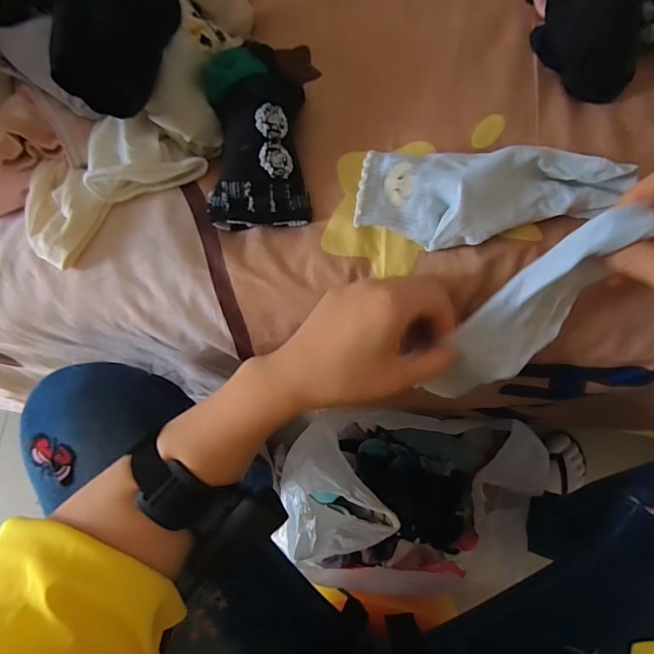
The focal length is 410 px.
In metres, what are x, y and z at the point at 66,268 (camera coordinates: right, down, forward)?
(-0.195, -0.040, 0.326)

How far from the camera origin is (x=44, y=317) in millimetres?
342

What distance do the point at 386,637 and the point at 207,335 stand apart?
35.5cm

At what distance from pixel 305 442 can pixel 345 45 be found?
41.3cm

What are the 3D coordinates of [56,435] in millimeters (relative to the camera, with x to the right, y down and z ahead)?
(-192, 80, 296)

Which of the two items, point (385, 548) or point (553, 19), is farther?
point (385, 548)

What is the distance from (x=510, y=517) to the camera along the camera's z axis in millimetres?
515

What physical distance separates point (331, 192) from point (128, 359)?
0.26 metres

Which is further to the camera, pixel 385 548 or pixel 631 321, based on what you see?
pixel 385 548

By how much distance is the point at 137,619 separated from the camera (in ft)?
0.76

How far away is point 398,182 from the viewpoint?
11.90 inches

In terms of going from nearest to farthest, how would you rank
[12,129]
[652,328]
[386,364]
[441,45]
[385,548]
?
[386,364], [652,328], [12,129], [441,45], [385,548]

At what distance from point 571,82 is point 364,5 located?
0.19 metres

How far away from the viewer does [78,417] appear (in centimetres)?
30.0

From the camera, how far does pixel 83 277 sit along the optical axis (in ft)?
1.09

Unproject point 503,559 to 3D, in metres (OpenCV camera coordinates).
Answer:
(0.228, 0.302, 0.480)

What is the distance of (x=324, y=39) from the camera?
1.241 feet

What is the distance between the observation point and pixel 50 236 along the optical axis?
0.32 m

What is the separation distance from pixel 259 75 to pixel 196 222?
4.41 inches

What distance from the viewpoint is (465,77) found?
0.36 meters

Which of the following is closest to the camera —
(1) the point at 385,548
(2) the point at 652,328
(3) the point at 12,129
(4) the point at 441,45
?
(2) the point at 652,328

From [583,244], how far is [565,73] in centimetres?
19.2

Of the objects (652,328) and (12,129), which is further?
(12,129)
